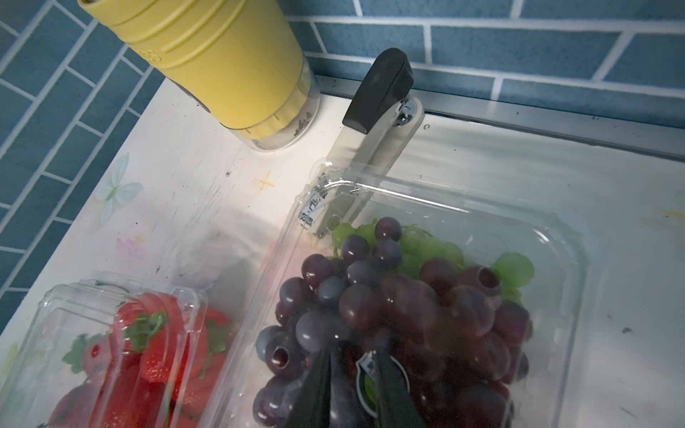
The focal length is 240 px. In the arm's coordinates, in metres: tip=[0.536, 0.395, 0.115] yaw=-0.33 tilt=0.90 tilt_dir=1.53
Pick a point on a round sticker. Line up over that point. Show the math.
Round sticker: at (367, 377)
Going straight down, the gripper lands at: (351, 357)
Error right in the picture ≈ 0.008 m
Error up in the picture ≈ -0.007 m
Picture right, in the arm's axes = (cos(yaw), sin(yaw)) = (cos(-0.33), sin(-0.33)) = (0.946, -0.324)
Picture up, in the arm's axes = (-sin(yaw), cos(yaw)) = (0.324, 0.946)
Move = error right × picture right + error up × picture up = 0.008 × (0.946, -0.324) + (-0.007) × (0.324, 0.946) = (0.005, -0.009) m
Target = tip + move = (0.536, 0.395) + (0.005, -0.009) = (0.541, 0.386) m
Distance to move = √(0.005² + (-0.009)²) = 0.010 m
Already lined up (within 0.02 m)? 0.010 < 0.02, so yes
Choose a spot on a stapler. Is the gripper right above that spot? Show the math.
Stapler: at (375, 122)
Going straight down, the gripper lands at: (351, 357)
Error right in the picture ≈ 0.007 m
Error up in the picture ≈ 0.145 m
Picture right, in the arm's axes = (cos(yaw), sin(yaw)) = (cos(-0.33), sin(-0.33)) = (0.946, -0.324)
Picture up, in the arm's axes = (-sin(yaw), cos(yaw)) = (0.324, 0.946)
Move = error right × picture right + error up × picture up = 0.007 × (0.946, -0.324) + 0.145 × (0.324, 0.946) = (0.054, 0.135) m
Target = tip + move = (0.536, 0.395) + (0.054, 0.135) = (0.590, 0.530) m
Distance to move = √(0.054² + 0.135²) = 0.145 m
Lined up (within 0.02 m)? 0.145 ≥ 0.02, so no
